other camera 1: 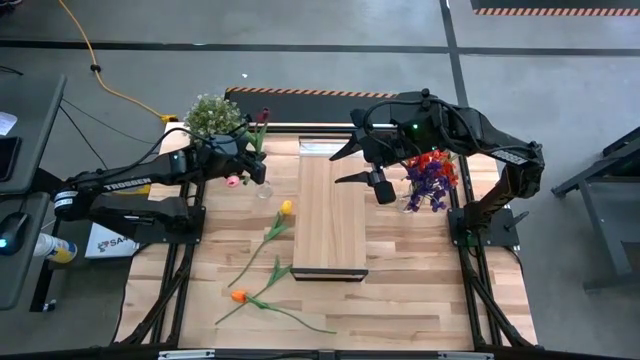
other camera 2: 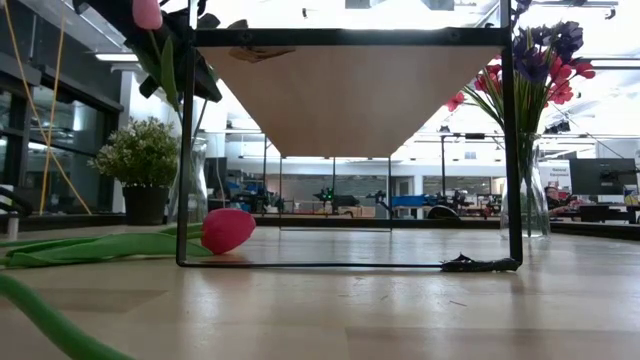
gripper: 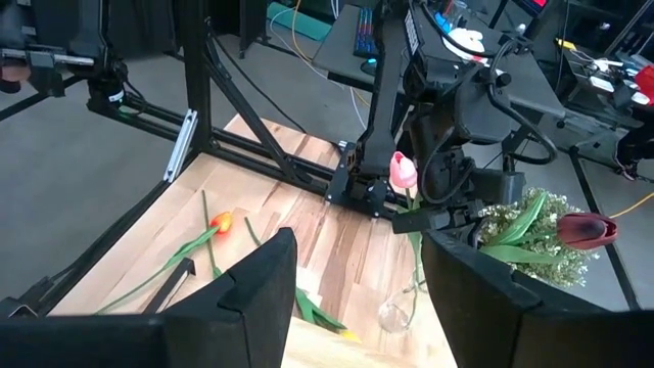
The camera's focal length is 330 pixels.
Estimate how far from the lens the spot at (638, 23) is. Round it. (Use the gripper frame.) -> 2.5 m
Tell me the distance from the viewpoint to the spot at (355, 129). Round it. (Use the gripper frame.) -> 2.4 m
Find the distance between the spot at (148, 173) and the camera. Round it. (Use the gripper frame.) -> 1.7 m
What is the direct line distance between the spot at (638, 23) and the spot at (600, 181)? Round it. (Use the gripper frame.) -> 1.2 m
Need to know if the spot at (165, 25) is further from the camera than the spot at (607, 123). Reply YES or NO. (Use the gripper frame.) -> NO
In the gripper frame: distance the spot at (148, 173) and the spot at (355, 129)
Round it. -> 1.4 m
